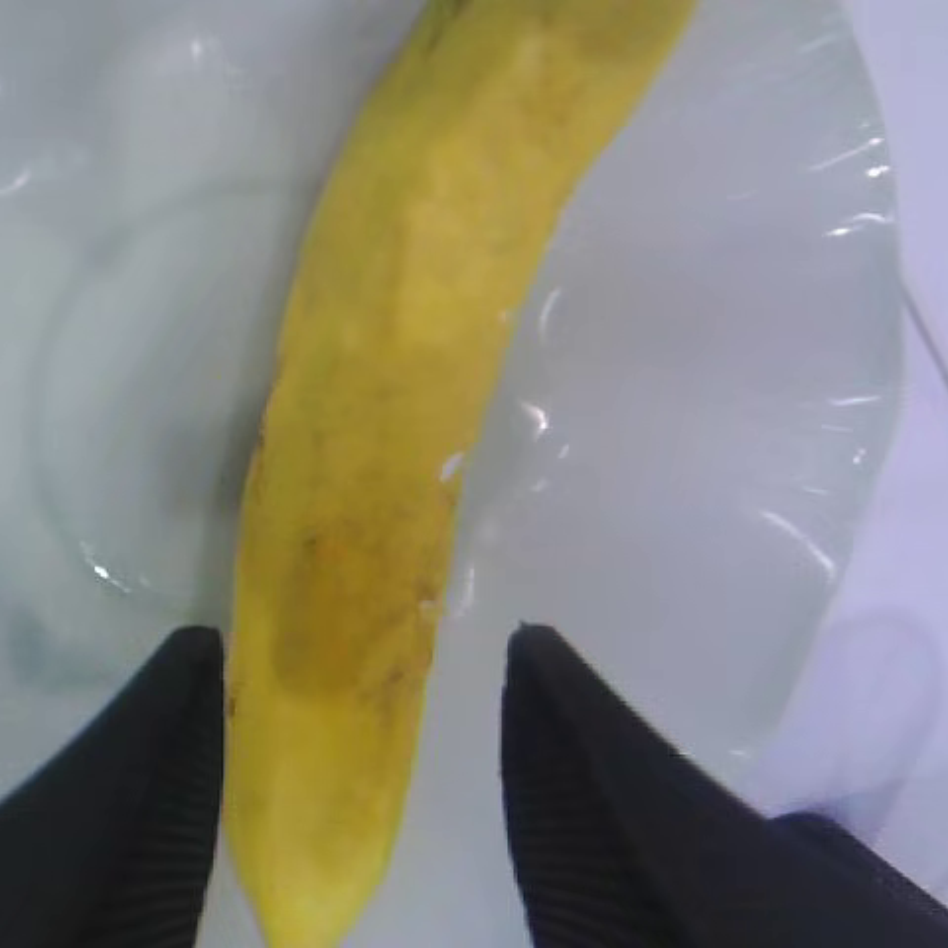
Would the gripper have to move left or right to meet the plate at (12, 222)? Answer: left
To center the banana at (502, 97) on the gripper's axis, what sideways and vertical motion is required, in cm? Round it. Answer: 2 centimetres to the right, 7 centimetres up
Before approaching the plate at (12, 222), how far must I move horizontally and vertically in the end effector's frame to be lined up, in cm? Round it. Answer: 6 centimetres to the left, 5 centimetres up
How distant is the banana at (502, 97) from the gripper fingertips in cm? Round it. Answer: roughly 9 centimetres
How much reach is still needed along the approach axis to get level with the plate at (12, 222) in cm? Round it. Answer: roughly 6 centimetres
